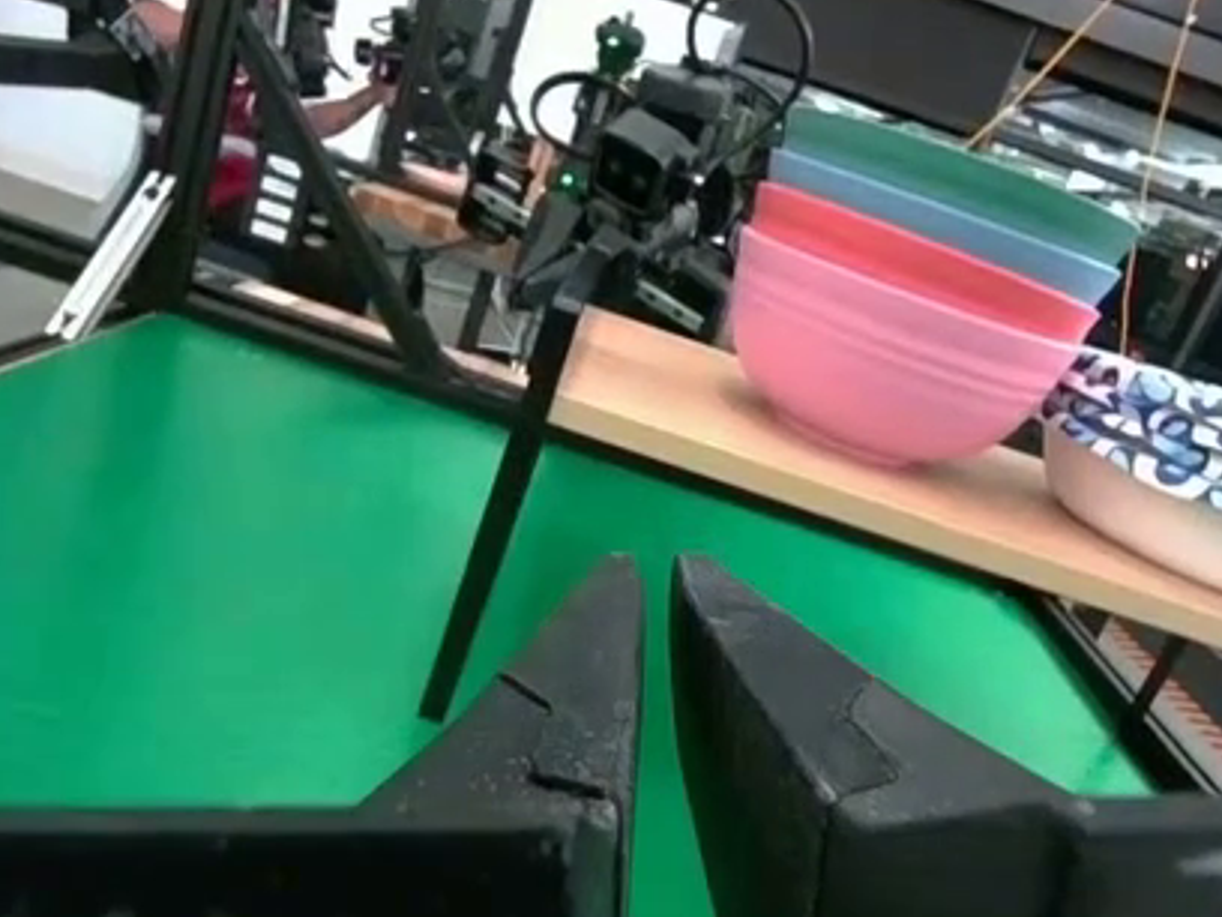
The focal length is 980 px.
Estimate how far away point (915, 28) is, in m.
3.63
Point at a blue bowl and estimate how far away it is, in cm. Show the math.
Pixel: (1076, 277)
Edges: (773, 163), (1110, 289)
Apparent size = sqrt((1110 - 773)**2 + (289 - 163)**2) = 360 px
Actual size ~ 13.7 cm
Distance = focal length * actual size / apparent size = 980 * 13.7 / 360 = 37.3 cm
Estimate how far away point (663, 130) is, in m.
0.57
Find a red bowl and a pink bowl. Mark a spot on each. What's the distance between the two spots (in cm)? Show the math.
Red bowl: at (810, 223), depth ~ 37.8 cm
Pink bowl: at (909, 382), depth ~ 37.8 cm
Offset across the image ~ 7.2 cm
Depth offset = 37.8 - 37.8 = 0.0 cm
Straight-line distance = sqrt(offset across the image**2 + depth offset**2) = sqrt(7.2**2 + 0.0**2) = 7.2 cm
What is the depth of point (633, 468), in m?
0.77
